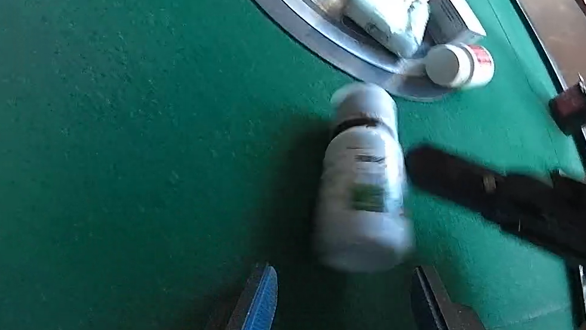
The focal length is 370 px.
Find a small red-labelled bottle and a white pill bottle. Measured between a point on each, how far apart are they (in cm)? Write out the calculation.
Small red-labelled bottle: at (460, 65), depth ≈ 23.2 cm
White pill bottle: at (361, 185), depth ≈ 14.1 cm
Gap in the image plane ≈ 11.0 cm
Depth gap = 23.2 − 14.1 = 9.1 cm
Straight-line distance = √(gap in the image plane² + depth gap²) = √(11.0² + 9.1²) = 14.3 cm
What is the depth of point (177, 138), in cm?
13.8
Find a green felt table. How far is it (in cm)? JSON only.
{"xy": [107, 95], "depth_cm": 12.5}
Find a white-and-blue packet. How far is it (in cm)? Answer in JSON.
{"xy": [388, 11], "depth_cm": 22.9}
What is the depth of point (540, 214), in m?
0.12
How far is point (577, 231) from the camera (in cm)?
10.9
